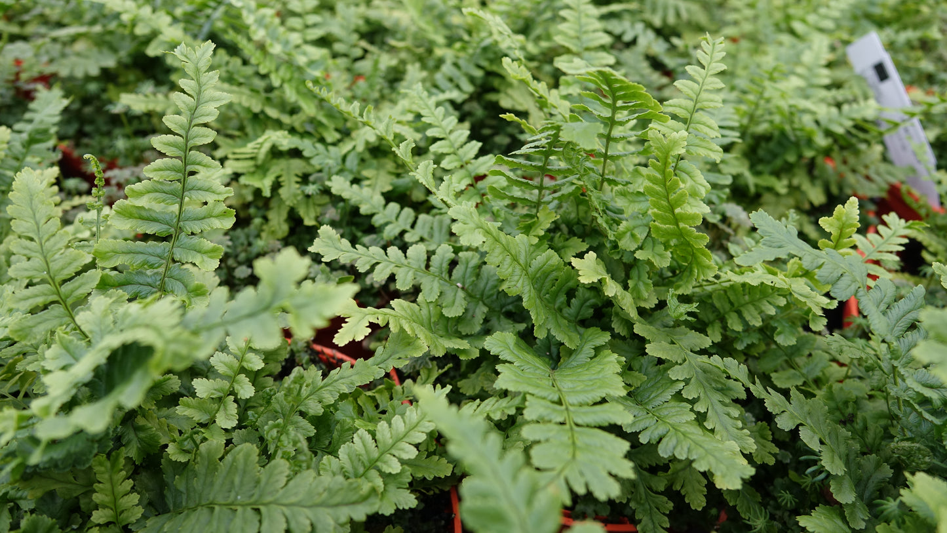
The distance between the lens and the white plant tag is 374 millimetres.
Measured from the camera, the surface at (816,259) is 247 millimetres away.
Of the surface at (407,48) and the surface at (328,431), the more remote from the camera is the surface at (407,48).
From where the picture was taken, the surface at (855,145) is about 383 millimetres away.
